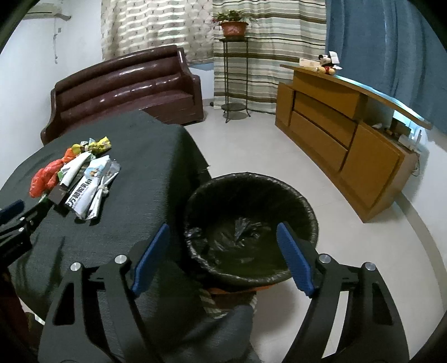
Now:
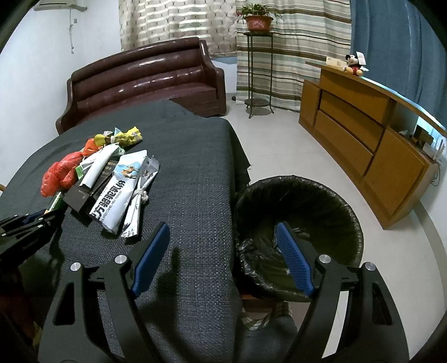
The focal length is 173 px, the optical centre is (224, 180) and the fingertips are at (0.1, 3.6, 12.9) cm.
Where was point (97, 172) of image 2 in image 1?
[73, 174]
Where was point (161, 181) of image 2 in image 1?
[119, 180]
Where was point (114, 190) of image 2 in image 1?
[83, 186]
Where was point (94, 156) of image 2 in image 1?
[71, 162]
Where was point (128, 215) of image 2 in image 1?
[92, 204]
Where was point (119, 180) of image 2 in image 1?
[88, 179]
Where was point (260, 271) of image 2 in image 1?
[206, 256]
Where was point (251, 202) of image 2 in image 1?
[205, 198]
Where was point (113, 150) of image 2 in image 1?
[86, 156]
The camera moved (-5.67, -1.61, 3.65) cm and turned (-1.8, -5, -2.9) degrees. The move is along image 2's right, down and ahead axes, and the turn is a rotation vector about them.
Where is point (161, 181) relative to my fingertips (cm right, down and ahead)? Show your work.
In image 1: (119, 180)
Lens distortion: too large to triangulate
Estimated depth ≈ 18.4 cm
Right of the camera ≈ -7.1 cm
Down from the camera ≈ 0.1 cm
From the fingertips = (right, down, depth) - fingertips = (-7.1, 0.1, 18.4) - (0.1, 3.6, 12.9) = (-7.2, -3.5, 5.5) cm
Between the fingers? no
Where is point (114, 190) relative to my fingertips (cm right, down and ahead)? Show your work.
In image 1: (83, 186)
Lens distortion: too large to triangulate
Estimated depth ≈ 14.1 cm
Right of the camera ≈ -10.5 cm
Down from the camera ≈ 1.0 cm
From the fingertips = (right, down, depth) - fingertips = (-10.5, 1.0, 14.1) - (0.1, 3.6, 12.9) = (-10.6, -2.6, 1.2) cm
Between the fingers? no
